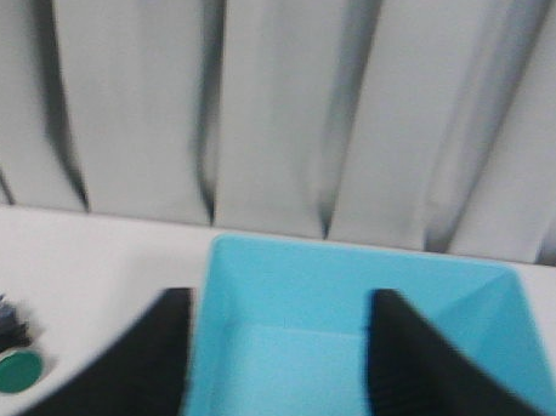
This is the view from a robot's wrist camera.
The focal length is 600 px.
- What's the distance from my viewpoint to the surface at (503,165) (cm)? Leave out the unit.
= 51.9
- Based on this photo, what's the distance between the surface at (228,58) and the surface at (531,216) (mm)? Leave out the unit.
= 313
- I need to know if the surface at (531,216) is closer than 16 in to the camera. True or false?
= false
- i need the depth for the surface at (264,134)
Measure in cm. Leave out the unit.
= 51.1
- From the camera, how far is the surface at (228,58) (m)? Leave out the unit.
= 0.461
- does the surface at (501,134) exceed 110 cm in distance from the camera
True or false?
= false
